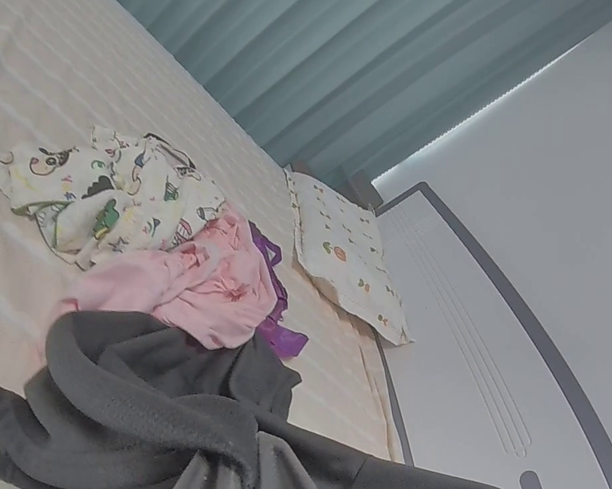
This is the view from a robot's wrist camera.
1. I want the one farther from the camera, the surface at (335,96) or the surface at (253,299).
the surface at (335,96)
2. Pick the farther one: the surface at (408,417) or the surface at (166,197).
the surface at (408,417)
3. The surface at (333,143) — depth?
about 173.4 cm
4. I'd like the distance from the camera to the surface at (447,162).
about 154.3 cm
